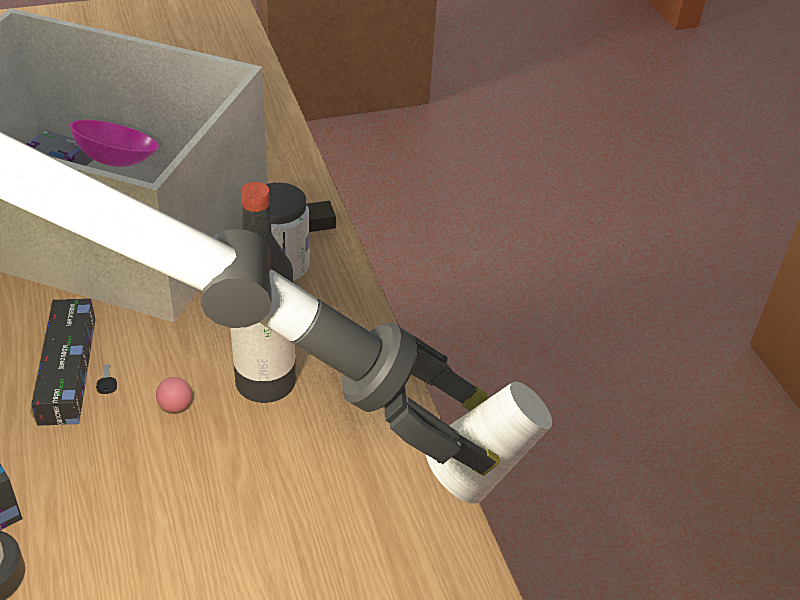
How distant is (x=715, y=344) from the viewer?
262.7 cm

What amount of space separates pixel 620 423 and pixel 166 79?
4.508 ft

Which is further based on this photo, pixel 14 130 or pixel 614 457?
pixel 614 457

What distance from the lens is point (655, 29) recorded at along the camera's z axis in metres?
3.76

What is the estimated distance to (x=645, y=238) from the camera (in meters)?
2.91

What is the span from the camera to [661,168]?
315.5 cm

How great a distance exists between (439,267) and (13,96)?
139.5 centimetres

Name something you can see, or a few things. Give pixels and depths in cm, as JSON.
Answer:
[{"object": "box", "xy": [64, 363], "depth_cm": 128.6}, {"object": "key", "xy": [106, 382], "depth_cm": 131.6}]

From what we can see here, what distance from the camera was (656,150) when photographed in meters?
3.22

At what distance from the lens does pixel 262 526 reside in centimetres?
117.8

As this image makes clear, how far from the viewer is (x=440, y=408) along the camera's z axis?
95.73 inches

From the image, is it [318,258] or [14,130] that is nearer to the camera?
[318,258]

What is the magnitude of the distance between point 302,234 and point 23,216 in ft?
1.18

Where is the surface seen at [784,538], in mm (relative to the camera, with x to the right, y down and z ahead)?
(805, 500, 2219)

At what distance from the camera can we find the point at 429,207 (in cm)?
296.5

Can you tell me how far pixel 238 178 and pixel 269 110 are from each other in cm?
32.5

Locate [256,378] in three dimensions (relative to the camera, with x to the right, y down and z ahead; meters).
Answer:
(-0.173, 0.095, 1.278)

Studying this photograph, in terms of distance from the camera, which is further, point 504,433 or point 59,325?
point 59,325
